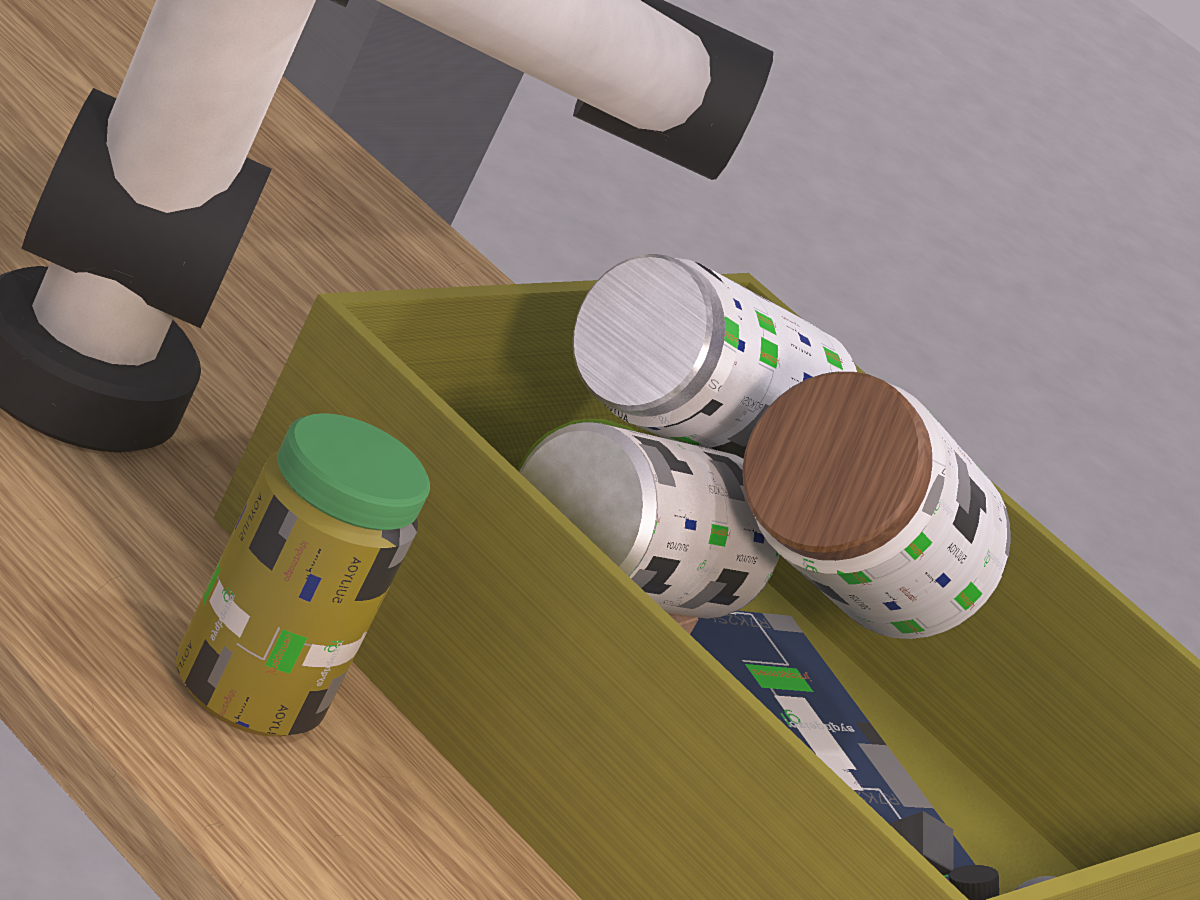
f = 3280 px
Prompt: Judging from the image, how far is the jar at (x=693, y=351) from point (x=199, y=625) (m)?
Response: 0.24 metres

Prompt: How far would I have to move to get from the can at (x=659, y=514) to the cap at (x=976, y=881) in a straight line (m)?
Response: 0.21 metres

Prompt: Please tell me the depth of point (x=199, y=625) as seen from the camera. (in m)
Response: 1.31 metres

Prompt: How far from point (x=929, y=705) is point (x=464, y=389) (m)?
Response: 0.27 metres

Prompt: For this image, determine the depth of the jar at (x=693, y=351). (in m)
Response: 1.39 metres

